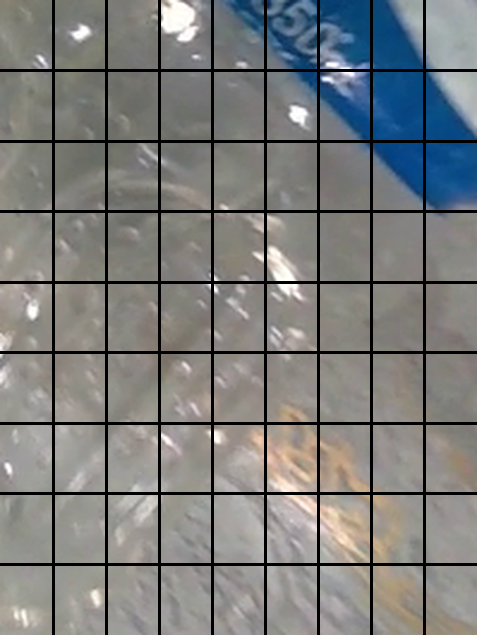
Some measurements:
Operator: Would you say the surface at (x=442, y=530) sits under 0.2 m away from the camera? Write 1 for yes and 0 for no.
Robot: 1
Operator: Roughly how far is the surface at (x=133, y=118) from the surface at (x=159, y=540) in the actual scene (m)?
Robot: In the real scene, the surface at (x=133, y=118) and the surface at (x=159, y=540) are separated by 0.067 m, point to point.
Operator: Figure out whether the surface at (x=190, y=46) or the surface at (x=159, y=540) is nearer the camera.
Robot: Between the surface at (x=159, y=540) and the surface at (x=190, y=46), the one closer to the camera is the surface at (x=190, y=46).
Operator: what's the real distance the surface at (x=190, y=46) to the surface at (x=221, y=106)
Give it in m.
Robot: The 3D distance between the surface at (x=190, y=46) and the surface at (x=221, y=106) comes to 0.010 m.
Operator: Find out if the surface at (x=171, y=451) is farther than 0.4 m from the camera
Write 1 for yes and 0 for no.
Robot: 0
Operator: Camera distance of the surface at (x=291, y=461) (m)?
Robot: The surface at (x=291, y=461) lies at roughly 0.149 m from the camera.
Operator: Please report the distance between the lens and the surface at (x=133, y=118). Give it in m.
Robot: The camera is separated from the surface at (x=133, y=118) by 0.138 m.
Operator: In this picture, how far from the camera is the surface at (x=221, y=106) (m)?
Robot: The surface at (x=221, y=106) has a depth from the camera of 0.135 m.
